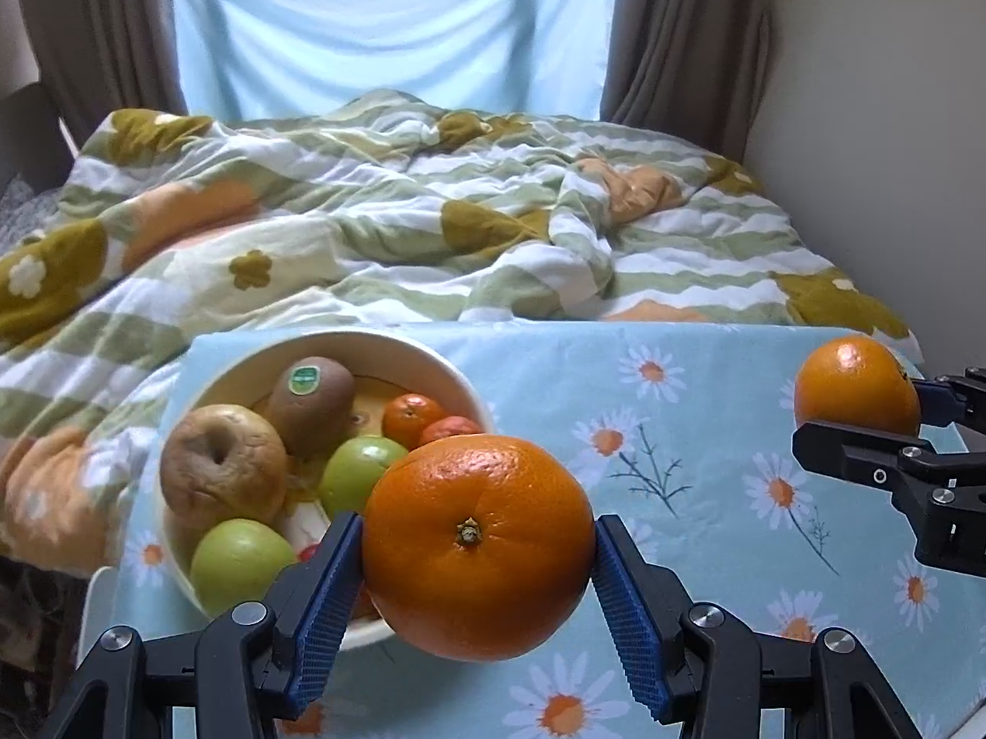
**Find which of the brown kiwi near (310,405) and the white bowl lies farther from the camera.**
The white bowl

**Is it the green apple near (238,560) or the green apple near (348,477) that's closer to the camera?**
The green apple near (238,560)

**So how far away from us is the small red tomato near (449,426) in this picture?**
24.2 centimeters

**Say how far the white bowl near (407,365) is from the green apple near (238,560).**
16.3 centimeters

